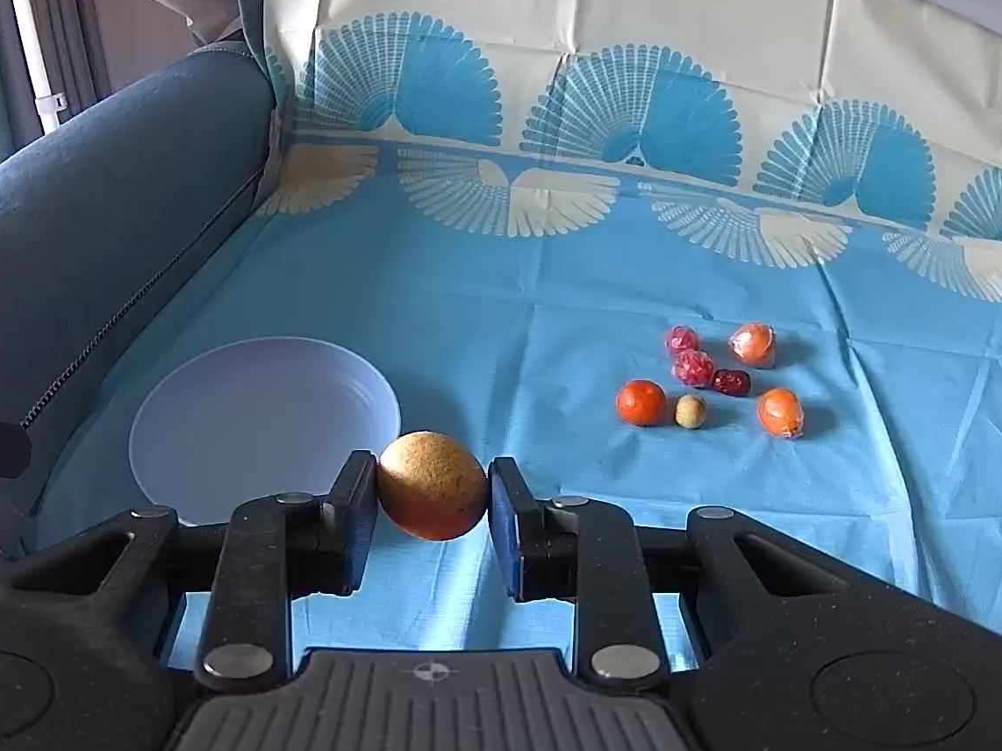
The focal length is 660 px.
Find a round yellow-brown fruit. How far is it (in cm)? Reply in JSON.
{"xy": [432, 484], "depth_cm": 13.2}
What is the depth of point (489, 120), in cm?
78.8
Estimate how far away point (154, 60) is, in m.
1.070
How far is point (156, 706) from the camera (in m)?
0.048
